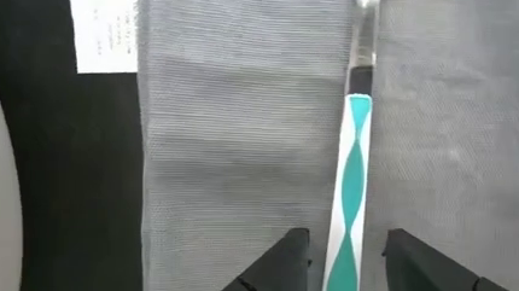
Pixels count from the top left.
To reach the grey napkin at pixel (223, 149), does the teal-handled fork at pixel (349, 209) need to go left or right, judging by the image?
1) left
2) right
1
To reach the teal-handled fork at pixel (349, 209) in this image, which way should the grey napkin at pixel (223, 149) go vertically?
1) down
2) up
1
